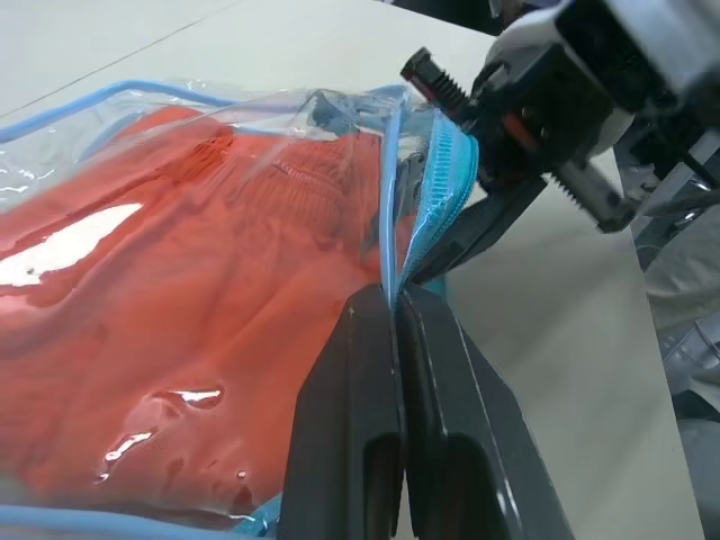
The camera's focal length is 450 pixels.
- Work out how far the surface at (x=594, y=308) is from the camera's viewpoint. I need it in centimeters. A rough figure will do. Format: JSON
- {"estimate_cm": 25}
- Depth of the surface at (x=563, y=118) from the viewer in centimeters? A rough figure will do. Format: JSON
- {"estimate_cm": 15}
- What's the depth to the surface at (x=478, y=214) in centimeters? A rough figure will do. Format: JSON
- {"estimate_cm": 16}
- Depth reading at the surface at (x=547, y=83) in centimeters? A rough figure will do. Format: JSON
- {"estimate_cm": 15}
